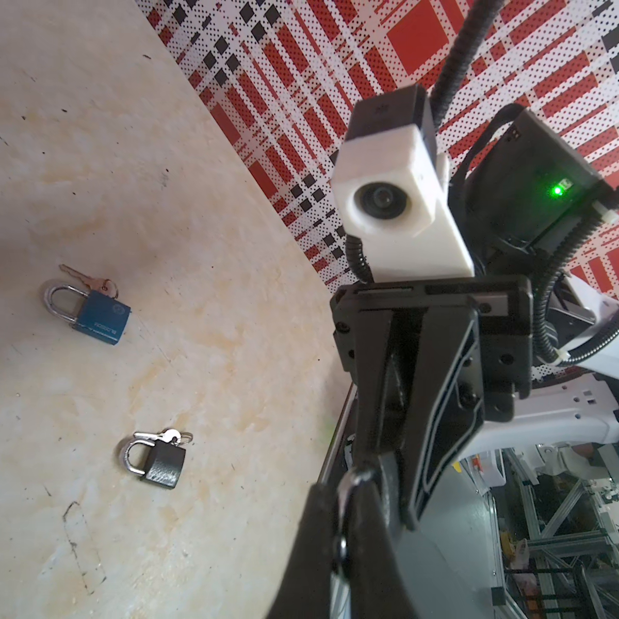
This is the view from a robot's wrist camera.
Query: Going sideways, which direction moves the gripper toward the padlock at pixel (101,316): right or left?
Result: left
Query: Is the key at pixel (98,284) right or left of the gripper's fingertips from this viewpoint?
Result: left
